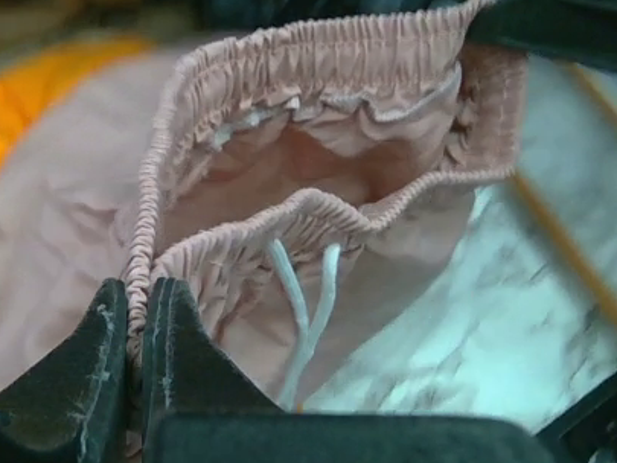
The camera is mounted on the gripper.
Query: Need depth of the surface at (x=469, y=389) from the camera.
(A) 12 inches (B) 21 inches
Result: B
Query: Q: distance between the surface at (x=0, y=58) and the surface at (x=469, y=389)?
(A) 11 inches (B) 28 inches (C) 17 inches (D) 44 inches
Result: C
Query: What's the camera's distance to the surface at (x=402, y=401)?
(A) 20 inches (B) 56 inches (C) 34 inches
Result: A
